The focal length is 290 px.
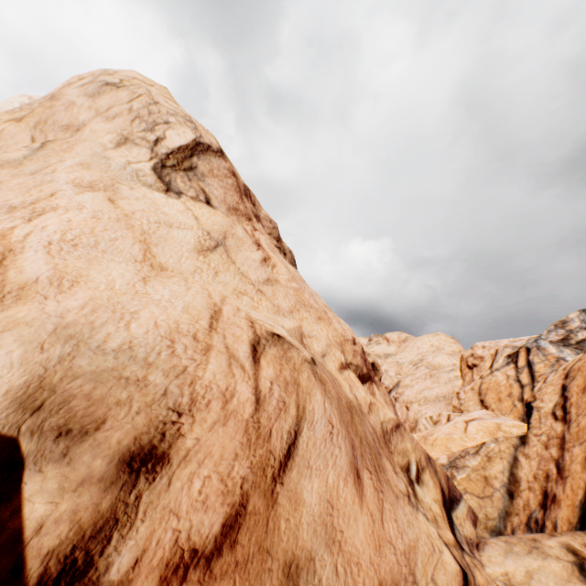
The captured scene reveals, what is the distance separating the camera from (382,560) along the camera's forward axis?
3.69m

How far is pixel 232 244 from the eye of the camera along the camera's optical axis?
260 inches

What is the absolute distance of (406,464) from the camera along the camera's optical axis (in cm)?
629

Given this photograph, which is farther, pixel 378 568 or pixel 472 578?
pixel 472 578

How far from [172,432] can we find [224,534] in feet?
3.41

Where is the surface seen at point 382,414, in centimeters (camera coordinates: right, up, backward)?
(197, -268, -646)

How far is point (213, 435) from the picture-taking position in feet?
10.4

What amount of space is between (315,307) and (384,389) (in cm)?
468

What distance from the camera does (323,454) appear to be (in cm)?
385

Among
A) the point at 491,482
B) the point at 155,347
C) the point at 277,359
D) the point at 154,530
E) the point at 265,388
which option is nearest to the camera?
the point at 154,530

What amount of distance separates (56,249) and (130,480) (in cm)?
303

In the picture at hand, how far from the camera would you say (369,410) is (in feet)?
19.8

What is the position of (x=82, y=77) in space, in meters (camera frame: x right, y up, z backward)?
(-6.57, 6.74, -9.16)

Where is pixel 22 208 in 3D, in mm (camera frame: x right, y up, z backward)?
(-3791, 1187, -4105)

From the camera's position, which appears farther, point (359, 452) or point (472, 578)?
point (472, 578)

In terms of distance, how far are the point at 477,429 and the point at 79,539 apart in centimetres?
2674

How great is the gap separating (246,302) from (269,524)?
349cm

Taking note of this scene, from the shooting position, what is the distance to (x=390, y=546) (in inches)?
152

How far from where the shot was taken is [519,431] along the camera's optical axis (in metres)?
20.5

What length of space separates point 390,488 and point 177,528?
3443 mm

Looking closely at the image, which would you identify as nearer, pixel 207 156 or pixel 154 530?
pixel 154 530

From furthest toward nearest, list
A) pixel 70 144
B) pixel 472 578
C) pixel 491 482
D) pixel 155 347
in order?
pixel 491 482 > pixel 70 144 > pixel 472 578 > pixel 155 347

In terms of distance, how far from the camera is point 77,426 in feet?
8.46
